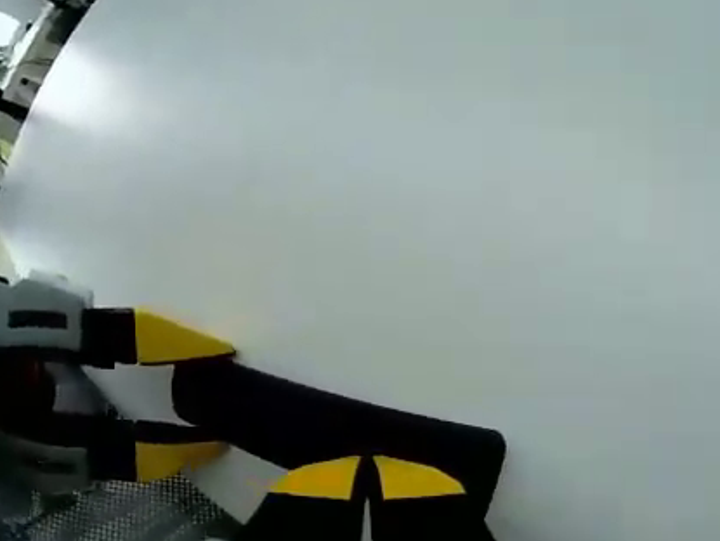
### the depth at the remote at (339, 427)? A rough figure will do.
approximately 13 centimetres

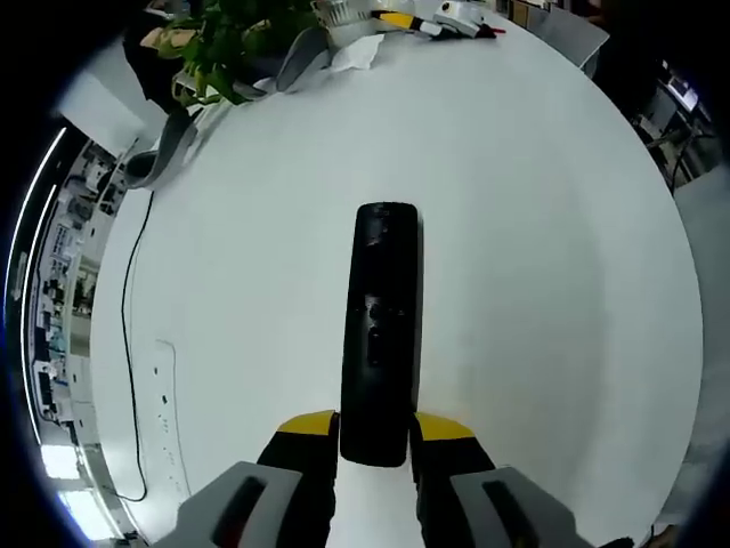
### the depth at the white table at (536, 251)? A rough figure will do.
approximately 13 centimetres

